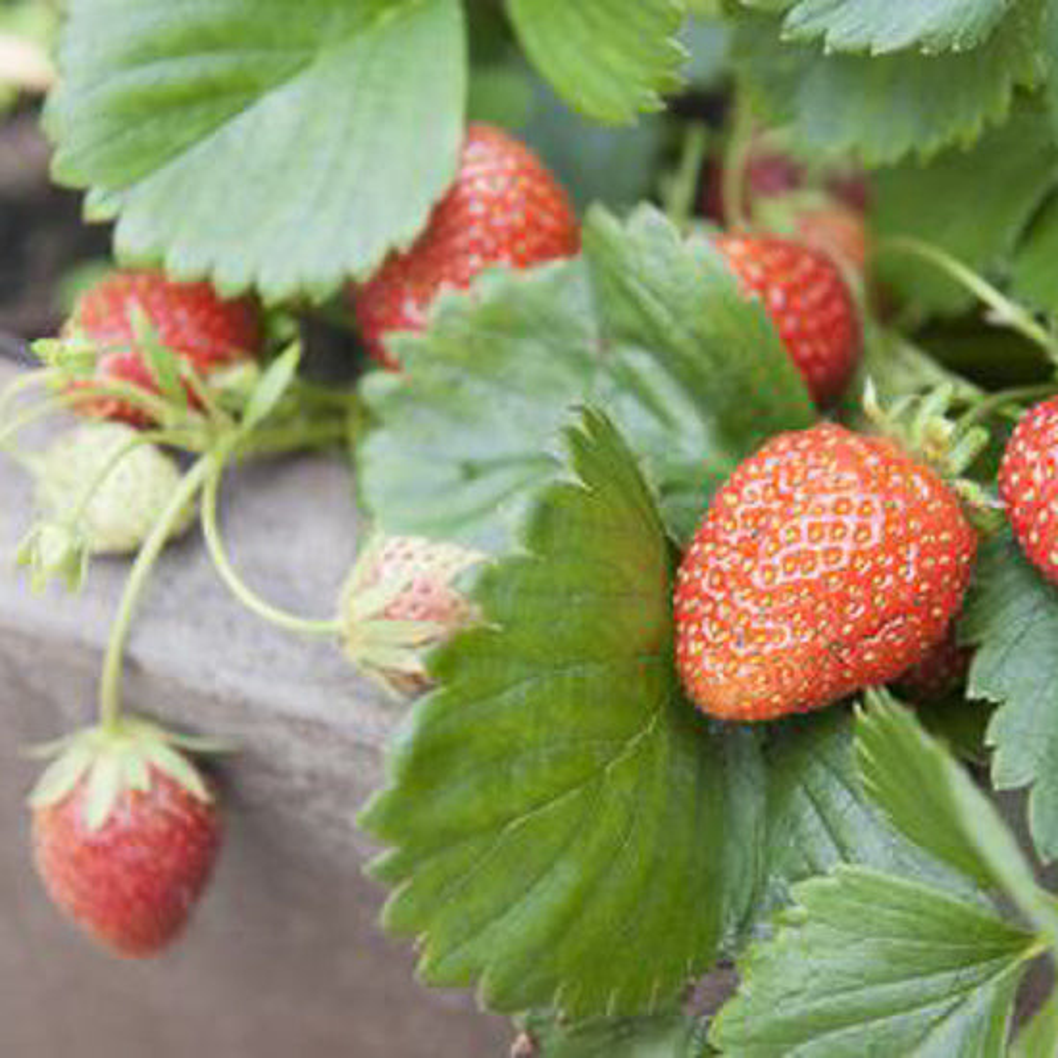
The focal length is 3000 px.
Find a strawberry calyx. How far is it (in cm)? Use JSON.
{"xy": [116, 766], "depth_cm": 38.7}
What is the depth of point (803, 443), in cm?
34.5
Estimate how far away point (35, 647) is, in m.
0.405
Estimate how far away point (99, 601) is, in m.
0.400
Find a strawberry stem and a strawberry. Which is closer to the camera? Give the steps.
Strawberry stem: at (139, 587), depth ~ 39.0 cm
Strawberry: at (818, 574), depth ~ 33.5 cm
Compare the depths: 33.5 < 39.0
Answer: strawberry
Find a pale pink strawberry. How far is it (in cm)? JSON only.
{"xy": [404, 606], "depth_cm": 36.5}
